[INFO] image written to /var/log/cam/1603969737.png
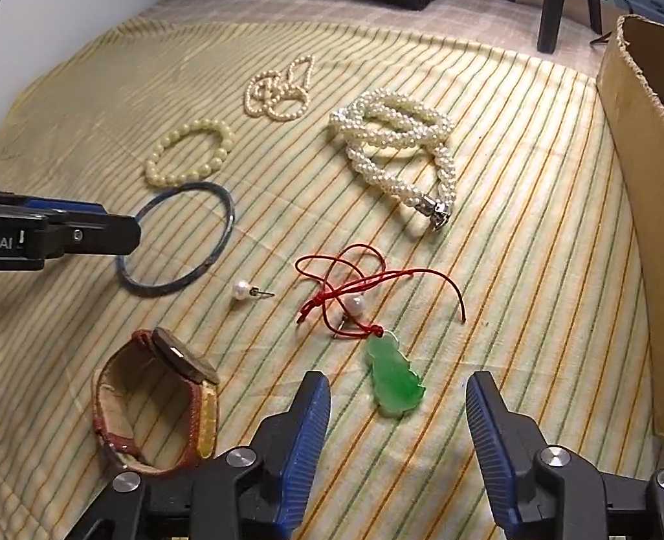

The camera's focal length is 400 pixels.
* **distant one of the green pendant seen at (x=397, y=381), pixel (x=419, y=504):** the green pendant seen at (x=397, y=381)
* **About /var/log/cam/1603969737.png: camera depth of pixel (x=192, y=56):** 12.2 inches
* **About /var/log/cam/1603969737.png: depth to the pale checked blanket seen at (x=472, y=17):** 11.7 inches
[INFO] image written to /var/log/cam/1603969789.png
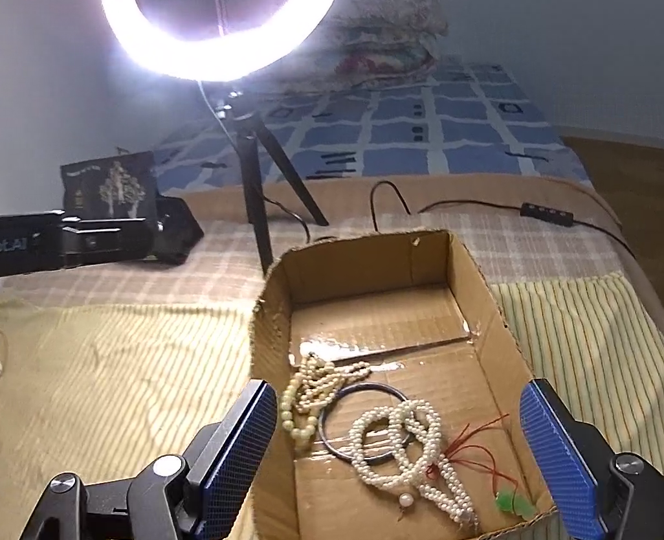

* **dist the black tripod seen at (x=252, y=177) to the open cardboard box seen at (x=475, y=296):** 10.3 inches
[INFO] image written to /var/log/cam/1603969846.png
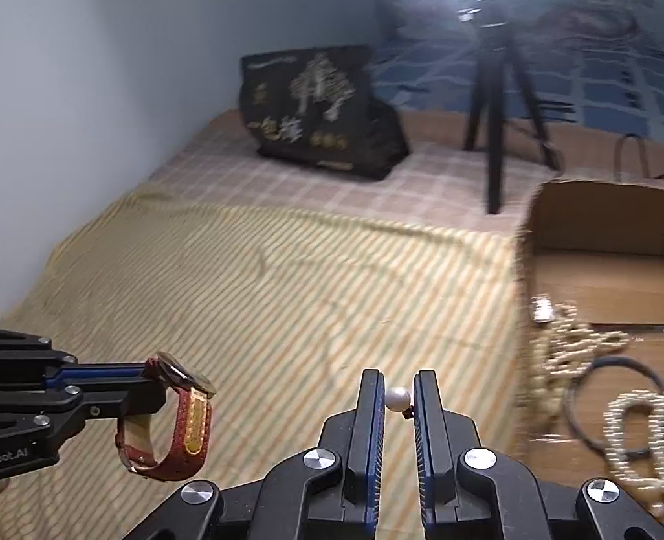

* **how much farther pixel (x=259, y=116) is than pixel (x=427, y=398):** 16.0 inches
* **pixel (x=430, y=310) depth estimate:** 10.9 inches
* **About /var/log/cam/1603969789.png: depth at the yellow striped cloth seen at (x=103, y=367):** 14.6 inches
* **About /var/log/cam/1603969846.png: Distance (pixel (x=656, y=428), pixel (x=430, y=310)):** 6.8 inches
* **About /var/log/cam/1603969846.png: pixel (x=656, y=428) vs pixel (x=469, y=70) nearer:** pixel (x=656, y=428)
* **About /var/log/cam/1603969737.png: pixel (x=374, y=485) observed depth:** 4.7 inches
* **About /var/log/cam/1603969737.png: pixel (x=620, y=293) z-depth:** 5.4 inches
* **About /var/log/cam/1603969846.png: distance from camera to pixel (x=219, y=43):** 25.9 inches
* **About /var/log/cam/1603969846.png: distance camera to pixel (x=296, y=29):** 31.6 inches
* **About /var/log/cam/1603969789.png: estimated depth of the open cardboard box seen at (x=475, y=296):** 12.1 inches
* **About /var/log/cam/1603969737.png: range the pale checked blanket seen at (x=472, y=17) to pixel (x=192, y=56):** 10.1 inches
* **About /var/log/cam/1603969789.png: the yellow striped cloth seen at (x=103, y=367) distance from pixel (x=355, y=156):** 21.0 inches
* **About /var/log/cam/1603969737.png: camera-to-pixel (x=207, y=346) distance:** 6.3 inches
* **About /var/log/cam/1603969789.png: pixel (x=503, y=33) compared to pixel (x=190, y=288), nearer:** pixel (x=190, y=288)
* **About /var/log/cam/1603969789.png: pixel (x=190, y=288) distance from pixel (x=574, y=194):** 20.9 inches
